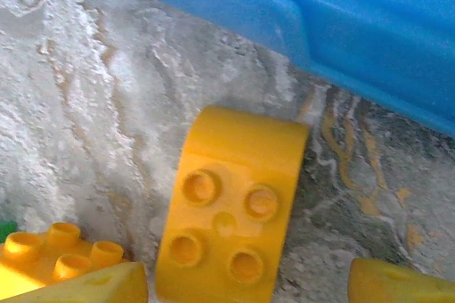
Q: What is the remaining forward travel for the fingers to reach the orange-yellow brick at (241, 158)? Reply in plain English.
A: The approach-axis offset between the TCP and the orange-yellow brick at (241, 158) is 0.4 inches.
Q: In which direction and by how much should the end effector translate sideways to align with the blue tray at (424, 36)? Reply in plain English.
A: The lateral offset of the blue tray at (424, 36) from the gripper fingertips is 1.0 inches to the right.
Q: Which way should you move, and how far in each direction, so you point directly at the orange-yellow brick at (241, 158)? Reply in plain English.
A: Along its own axes, the gripper should go toward the orange-yellow brick at (241, 158) by 0.1 inches to the left and 1.2 inches up.
Q: From the camera, how far is the blue tray at (424, 36)? Reply in plain English.
A: The z-distance from the camera to the blue tray at (424, 36) is 2.1 inches.
Q: Up-down offset from the TCP line to the blue tray at (424, 36), per the wrist camera? Reply in plain English.
A: According to the wrist camera, the blue tray at (424, 36) sits relative to the claw's center line at 2.5 inches up.
